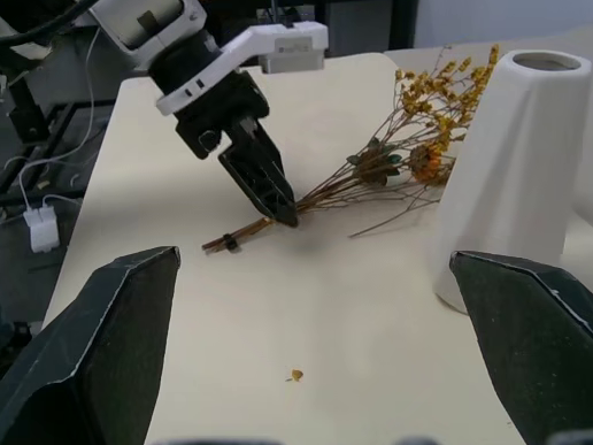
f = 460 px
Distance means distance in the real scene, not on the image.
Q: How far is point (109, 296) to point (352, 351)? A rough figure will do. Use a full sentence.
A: The real-world distance between point (109, 296) and point (352, 351) is approximately 22cm.
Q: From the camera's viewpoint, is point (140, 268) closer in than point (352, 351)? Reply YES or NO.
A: YES
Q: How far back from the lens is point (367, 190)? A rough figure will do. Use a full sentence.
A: From the viewpoint of this photo, point (367, 190) is 41cm away.
